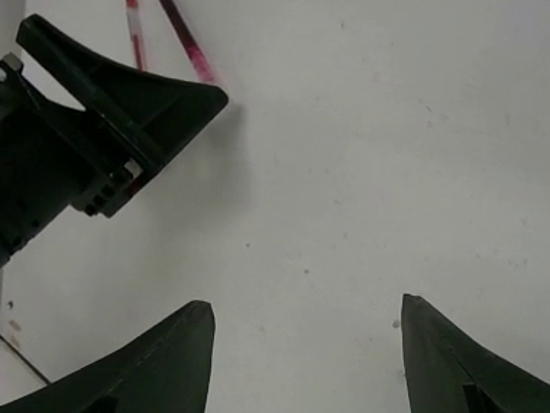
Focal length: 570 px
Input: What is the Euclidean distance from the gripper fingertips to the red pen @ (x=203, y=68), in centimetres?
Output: approx. 30.5 centimetres
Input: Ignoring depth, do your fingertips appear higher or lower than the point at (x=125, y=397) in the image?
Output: higher
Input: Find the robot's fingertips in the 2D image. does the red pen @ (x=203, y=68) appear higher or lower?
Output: higher
